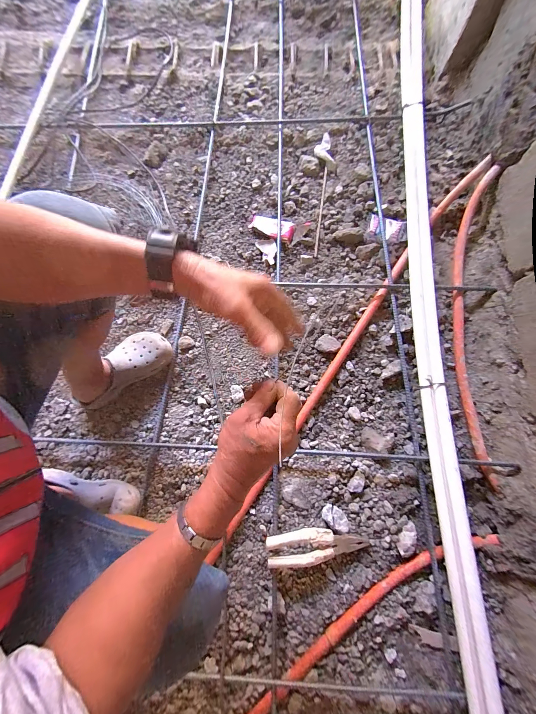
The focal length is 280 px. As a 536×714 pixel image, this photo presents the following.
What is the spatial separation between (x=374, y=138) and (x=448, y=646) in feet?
3.949

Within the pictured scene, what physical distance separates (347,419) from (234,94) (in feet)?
3.277

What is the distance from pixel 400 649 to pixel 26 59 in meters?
1.847

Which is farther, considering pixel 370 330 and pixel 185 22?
pixel 185 22

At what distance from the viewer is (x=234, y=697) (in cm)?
53.9

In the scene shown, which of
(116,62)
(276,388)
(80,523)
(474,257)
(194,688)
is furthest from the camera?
(116,62)

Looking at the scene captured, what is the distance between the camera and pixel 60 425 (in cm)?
65.3

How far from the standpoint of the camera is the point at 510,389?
591 mm

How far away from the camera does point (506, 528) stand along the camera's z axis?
0.543 metres

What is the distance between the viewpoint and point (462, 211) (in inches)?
26.80

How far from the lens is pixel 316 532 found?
1.830 feet

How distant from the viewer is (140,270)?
0.268 meters

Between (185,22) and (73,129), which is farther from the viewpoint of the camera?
(185,22)

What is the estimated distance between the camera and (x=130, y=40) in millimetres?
885

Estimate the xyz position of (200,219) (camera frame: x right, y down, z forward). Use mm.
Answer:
(-184, -376, 757)

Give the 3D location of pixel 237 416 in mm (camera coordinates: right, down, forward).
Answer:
(-31, 60, 276)

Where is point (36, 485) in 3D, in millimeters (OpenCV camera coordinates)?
(-239, 133, 286)

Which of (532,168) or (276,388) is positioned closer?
(276,388)

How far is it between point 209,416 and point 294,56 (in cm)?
114.8

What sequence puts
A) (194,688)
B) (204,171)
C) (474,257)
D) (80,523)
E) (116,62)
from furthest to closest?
(116,62) → (204,171) → (474,257) → (194,688) → (80,523)

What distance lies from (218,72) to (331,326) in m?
0.853

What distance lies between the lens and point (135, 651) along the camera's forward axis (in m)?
0.219

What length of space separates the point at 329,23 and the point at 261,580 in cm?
160.2
